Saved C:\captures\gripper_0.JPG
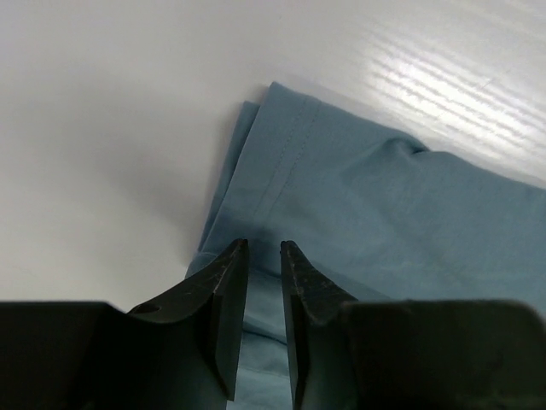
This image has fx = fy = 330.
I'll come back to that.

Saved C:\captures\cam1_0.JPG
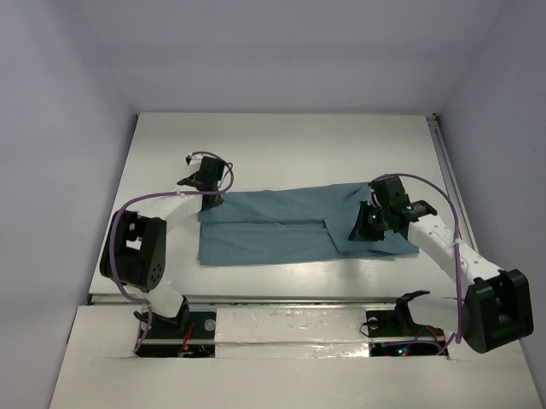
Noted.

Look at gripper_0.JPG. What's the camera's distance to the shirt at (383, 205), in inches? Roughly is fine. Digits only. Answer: 6
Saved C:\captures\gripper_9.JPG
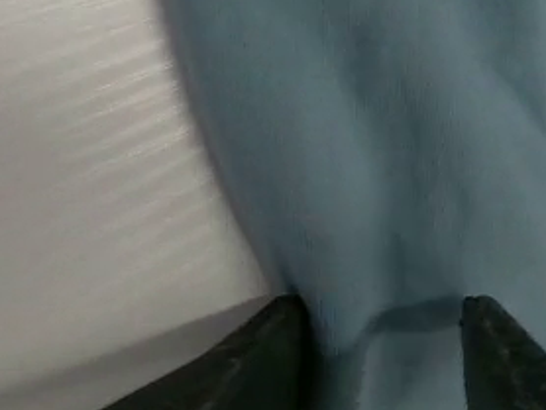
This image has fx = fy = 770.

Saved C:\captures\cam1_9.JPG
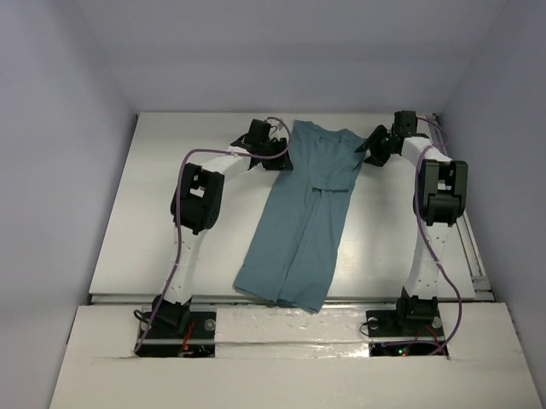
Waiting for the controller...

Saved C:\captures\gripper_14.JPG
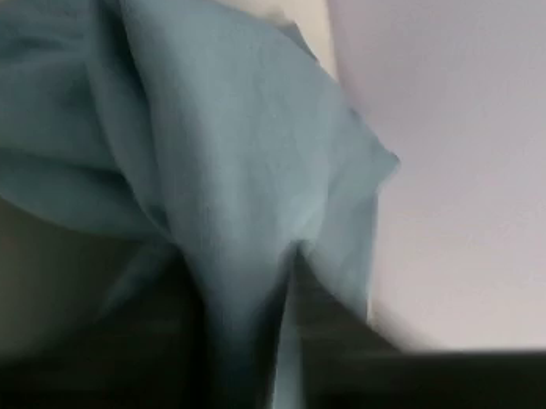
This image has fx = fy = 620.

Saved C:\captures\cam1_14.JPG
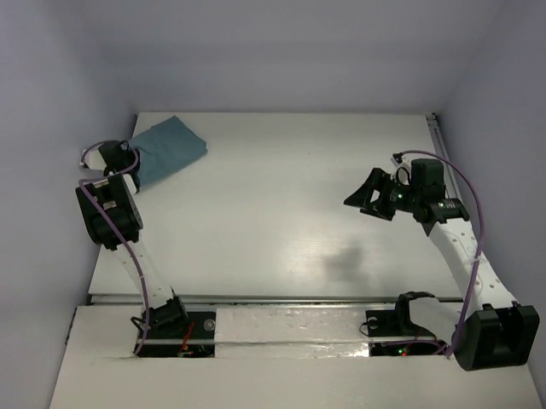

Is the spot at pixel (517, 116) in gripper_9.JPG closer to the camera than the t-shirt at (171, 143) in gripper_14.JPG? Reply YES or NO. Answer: NO
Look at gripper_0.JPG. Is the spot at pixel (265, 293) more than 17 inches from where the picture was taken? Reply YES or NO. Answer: NO
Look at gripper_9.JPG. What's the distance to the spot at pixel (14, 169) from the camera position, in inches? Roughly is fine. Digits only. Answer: 5
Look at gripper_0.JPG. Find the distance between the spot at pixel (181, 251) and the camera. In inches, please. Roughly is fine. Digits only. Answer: 7
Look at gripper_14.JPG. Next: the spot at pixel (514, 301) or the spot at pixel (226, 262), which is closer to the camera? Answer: spot at pixel (226, 262)
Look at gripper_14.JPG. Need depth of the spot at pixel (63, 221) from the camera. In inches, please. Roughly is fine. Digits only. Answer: 6
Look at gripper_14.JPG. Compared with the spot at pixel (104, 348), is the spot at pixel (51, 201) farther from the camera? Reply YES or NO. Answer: YES
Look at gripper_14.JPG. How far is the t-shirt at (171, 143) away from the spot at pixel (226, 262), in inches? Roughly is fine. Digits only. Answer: 1
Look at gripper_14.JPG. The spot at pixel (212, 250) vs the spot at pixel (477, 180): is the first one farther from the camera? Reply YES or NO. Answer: NO
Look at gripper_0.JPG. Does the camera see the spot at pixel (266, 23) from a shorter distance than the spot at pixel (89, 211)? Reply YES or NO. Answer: YES
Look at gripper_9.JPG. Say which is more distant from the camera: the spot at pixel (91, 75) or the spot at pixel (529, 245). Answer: spot at pixel (529, 245)
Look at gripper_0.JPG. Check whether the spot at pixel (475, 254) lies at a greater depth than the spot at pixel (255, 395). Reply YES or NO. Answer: NO
